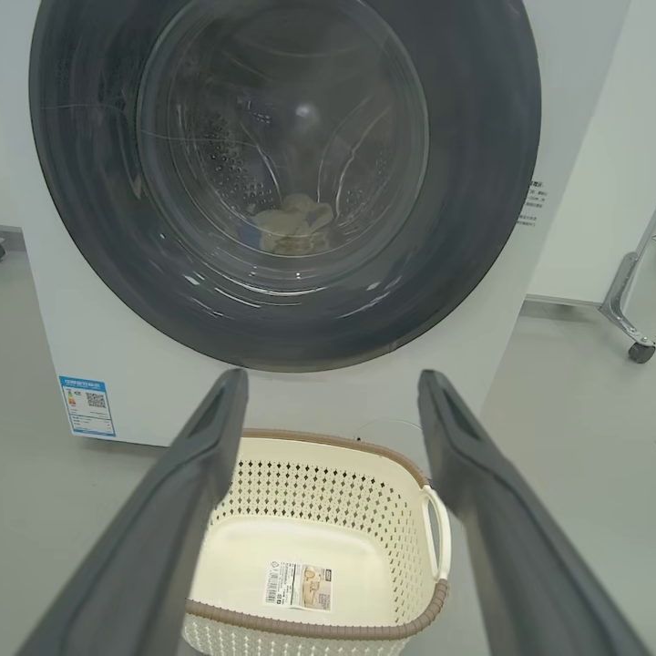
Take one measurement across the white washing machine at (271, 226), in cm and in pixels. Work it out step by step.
Physical size ≈ 57.5 cm
Endpoints: (23, 226), (548, 226)
Size in the image = 548 - 23 = 525 px
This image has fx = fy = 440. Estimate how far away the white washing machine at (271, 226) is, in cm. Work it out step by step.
Depth = focal length * physical size / size in the image = 440 * 57.5 / 525 = 48.2 cm
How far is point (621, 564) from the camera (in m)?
0.602
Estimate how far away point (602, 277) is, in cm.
120.9
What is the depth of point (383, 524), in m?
0.564
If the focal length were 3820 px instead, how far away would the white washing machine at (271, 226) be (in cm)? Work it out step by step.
Depth = focal length * physical size / size in the image = 3820 * 57.5 / 525 = 418.4 cm
